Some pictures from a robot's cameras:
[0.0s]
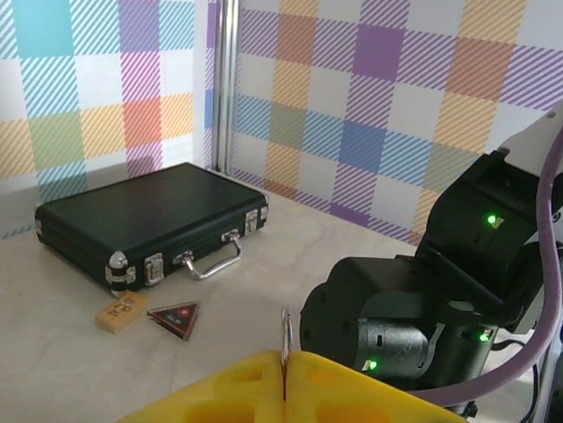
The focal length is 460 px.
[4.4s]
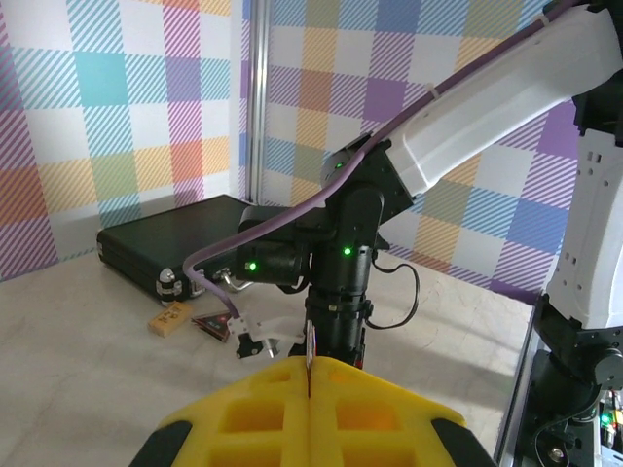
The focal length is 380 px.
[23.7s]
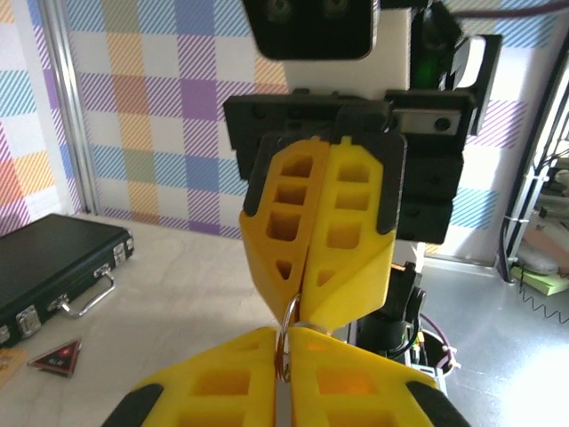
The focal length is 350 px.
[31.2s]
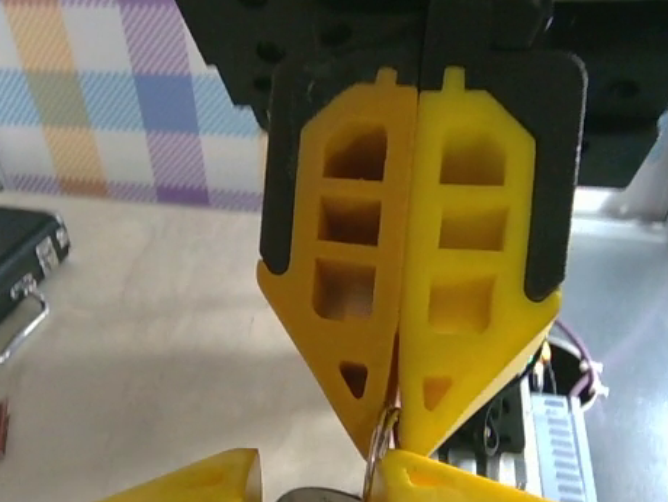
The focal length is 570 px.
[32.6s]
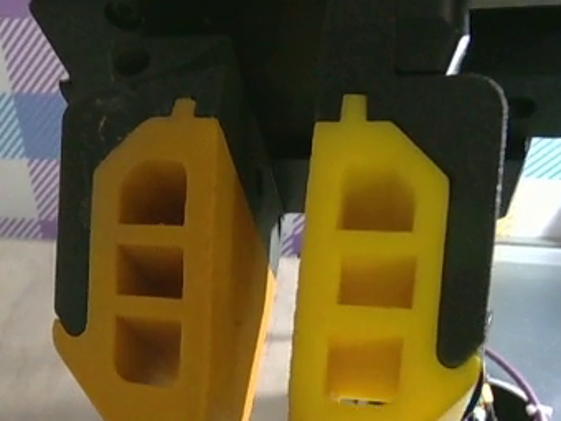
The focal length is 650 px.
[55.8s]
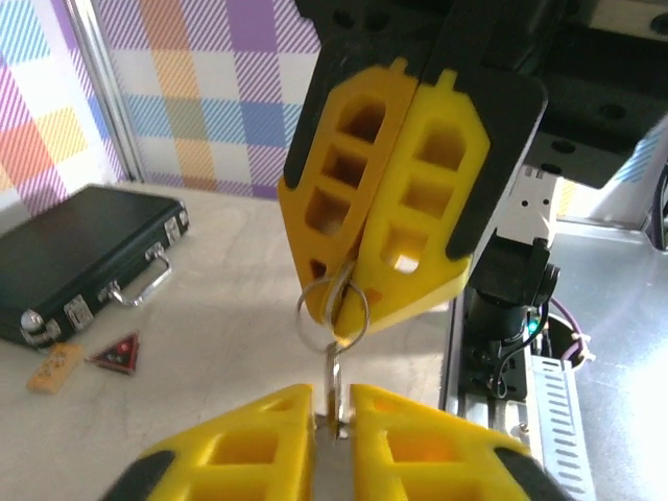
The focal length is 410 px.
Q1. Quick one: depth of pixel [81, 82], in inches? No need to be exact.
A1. Around 32 inches.

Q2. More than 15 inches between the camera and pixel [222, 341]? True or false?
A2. true

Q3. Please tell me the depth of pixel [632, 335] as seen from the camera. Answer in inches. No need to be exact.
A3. 19 inches from the camera.

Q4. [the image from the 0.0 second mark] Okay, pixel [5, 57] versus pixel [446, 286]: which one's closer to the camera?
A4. Pixel [446, 286] is nearer the lens.

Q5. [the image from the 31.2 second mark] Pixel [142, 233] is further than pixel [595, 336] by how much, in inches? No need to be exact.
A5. 6 inches.

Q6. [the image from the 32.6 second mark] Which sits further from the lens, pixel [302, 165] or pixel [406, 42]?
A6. My answer is pixel [302, 165].

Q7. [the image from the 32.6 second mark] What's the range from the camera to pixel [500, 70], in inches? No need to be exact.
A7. Roughly 5 inches from the viewpoint.

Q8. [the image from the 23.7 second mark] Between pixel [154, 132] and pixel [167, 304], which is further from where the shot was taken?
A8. Farther: pixel [154, 132]

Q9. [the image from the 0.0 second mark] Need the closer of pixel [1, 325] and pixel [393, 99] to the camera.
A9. That's pixel [1, 325].

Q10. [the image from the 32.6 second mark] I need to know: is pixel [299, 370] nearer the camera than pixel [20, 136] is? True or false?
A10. true

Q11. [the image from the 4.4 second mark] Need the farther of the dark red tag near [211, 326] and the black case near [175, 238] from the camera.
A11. The black case.

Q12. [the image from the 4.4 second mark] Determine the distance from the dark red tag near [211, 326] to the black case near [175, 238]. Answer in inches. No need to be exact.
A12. Best guess: 7 inches.

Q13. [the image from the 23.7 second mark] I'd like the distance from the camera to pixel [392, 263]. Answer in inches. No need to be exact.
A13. The depth is 18 inches.

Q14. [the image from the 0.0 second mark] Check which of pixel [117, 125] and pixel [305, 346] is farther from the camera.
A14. That would be pixel [117, 125].

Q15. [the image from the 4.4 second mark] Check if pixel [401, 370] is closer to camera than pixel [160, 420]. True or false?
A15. false

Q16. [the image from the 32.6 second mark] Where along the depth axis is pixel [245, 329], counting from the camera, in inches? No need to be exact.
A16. Maybe 5 inches.

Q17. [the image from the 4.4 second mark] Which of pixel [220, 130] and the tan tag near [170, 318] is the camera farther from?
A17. Pixel [220, 130] is deeper.

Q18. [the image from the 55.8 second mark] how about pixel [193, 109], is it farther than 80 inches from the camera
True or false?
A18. false

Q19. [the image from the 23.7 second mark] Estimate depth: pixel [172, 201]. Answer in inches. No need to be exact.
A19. Around 36 inches.

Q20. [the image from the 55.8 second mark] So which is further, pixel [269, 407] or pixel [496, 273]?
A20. Pixel [496, 273] lies farther out.

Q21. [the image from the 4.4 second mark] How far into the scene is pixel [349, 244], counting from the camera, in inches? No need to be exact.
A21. Looks like 13 inches.

